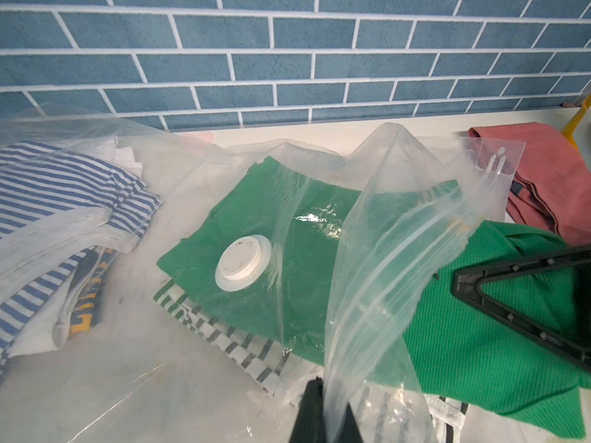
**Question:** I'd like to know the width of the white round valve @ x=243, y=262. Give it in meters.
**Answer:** roughly 0.040 meters

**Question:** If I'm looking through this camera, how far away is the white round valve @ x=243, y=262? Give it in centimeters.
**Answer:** roughly 22.2 centimeters

